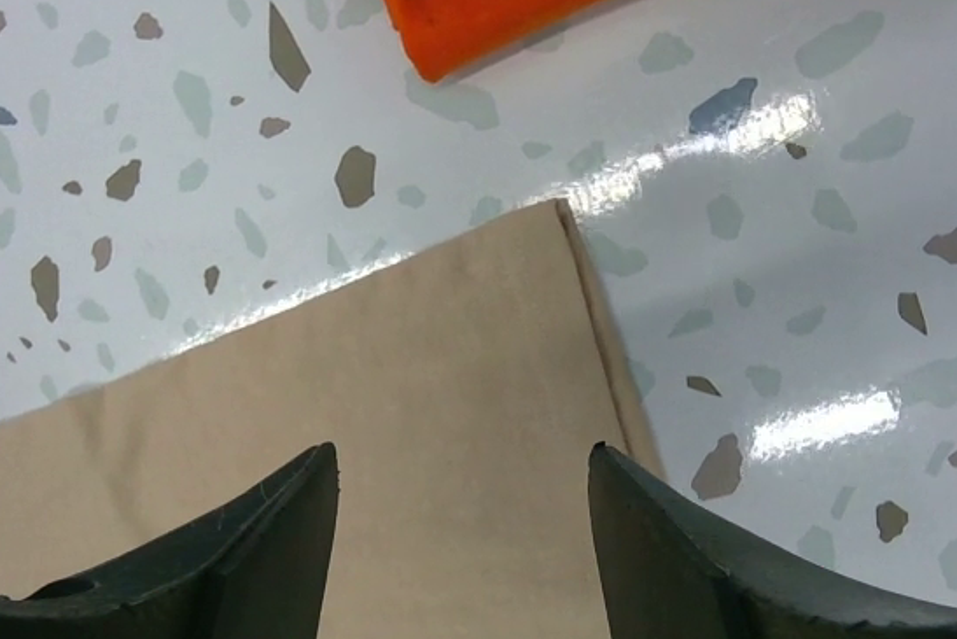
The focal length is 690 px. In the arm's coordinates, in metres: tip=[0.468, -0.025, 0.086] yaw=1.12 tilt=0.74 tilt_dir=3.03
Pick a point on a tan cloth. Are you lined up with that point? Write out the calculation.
Tan cloth: at (462, 382)
Spot straight below the gripper: (532, 393)
Error right in the picture ≈ -0.023 m
Error up in the picture ≈ 0.002 m
Picture right, in the arm's axes = (cos(yaw), sin(yaw)) = (cos(1.12), sin(1.12)) = (0.436, 0.900)
Picture up, in the arm's axes = (-sin(yaw), cos(yaw)) = (-0.900, 0.436)
Move = error right × picture right + error up × picture up = -0.023 × (0.436, 0.900) + 0.002 × (-0.900, 0.436) = (-0.012, -0.020) m
Target = tip + move = (0.468, -0.025) + (-0.012, -0.020) = (0.456, -0.045) m
Length of the move = √((-0.012)² + (-0.020)²) = 0.023 m
Lined up (within 0.02 m)? 0.023 ≥ 0.02, so no
